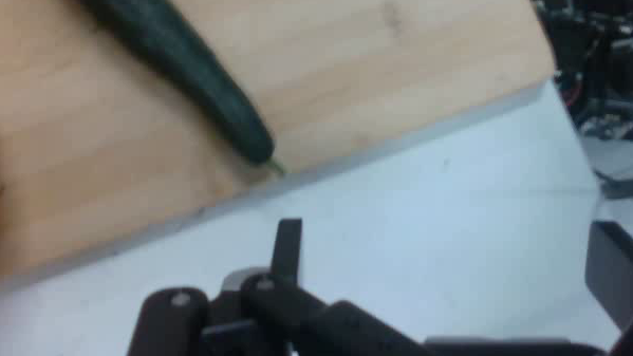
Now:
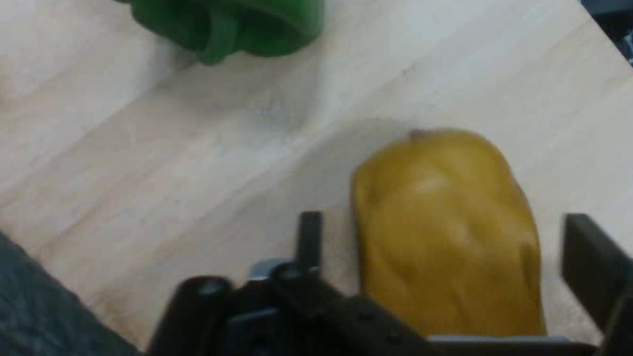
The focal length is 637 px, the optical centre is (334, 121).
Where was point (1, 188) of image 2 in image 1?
out of view
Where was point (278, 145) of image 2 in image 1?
out of view
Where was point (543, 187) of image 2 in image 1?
out of view
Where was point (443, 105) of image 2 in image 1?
out of view
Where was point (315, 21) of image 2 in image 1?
out of view
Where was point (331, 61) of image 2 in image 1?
out of view
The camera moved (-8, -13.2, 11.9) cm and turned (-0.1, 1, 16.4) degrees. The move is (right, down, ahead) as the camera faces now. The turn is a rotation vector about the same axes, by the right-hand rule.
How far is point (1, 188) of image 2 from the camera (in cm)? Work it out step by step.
Match in image 1: out of view, so can't triangulate
Depth ~ 22.7 cm
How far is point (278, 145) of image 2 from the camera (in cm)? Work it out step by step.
Match in image 1: out of view, so can't triangulate
Depth ~ 22.8 cm
